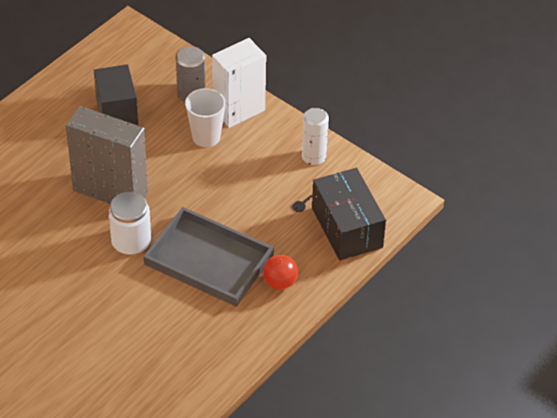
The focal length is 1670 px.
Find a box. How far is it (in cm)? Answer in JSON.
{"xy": [240, 81], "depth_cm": 368.5}
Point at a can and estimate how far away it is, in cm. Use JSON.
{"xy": [314, 136], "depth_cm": 362.8}
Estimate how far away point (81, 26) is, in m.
5.311
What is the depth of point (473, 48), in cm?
528.1
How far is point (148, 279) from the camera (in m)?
3.487
